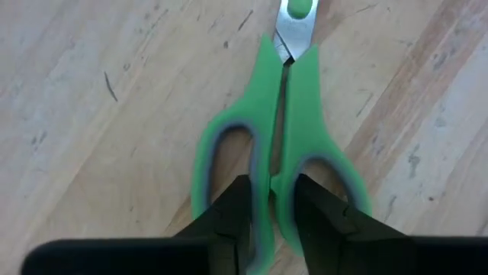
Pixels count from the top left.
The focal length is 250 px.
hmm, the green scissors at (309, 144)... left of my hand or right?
Right
